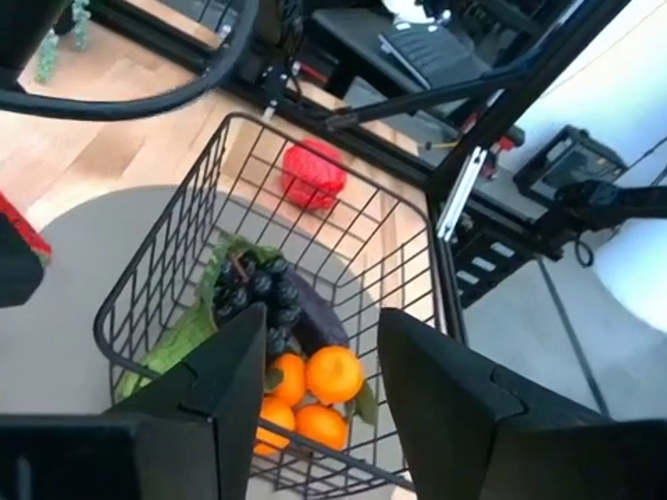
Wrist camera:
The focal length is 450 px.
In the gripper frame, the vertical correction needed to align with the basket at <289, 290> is 0.09 m down.
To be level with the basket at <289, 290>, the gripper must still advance 0.21 m.
